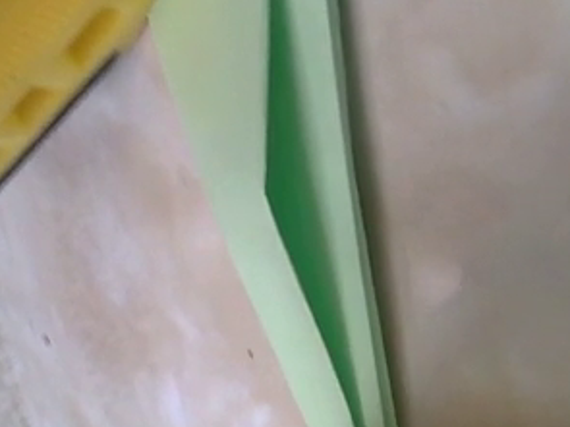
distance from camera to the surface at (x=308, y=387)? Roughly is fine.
10 centimeters
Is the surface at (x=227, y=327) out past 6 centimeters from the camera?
Yes
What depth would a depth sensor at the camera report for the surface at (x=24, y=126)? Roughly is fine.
10 centimeters
